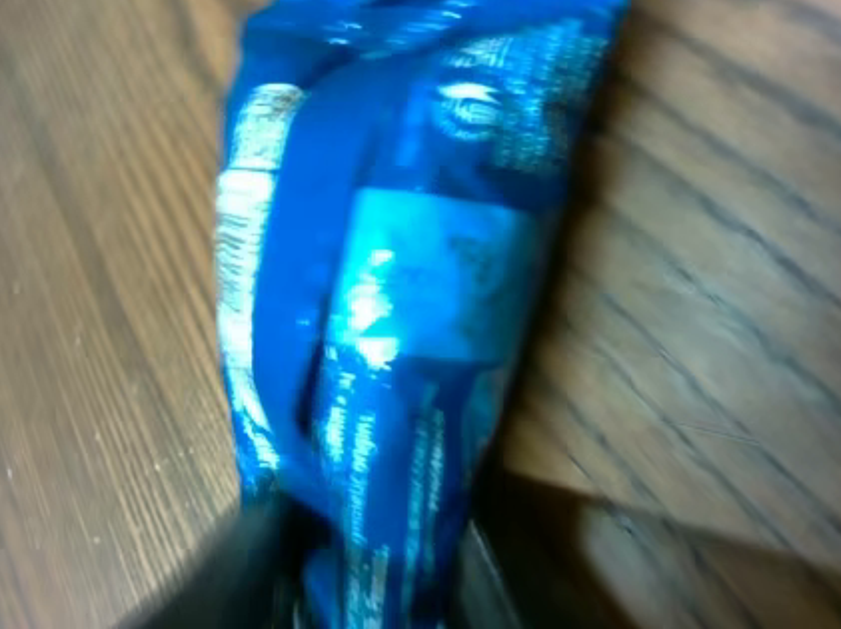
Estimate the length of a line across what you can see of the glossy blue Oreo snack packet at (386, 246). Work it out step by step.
Physical size ~ 4.0 cm
Edge pixels: (217, 195), (535, 291)
Size in the image = sqrt((535 - 217)**2 + (291 - 195)**2) = 332 px
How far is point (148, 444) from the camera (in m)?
0.152
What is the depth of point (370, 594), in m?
0.068
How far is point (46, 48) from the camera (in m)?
0.190
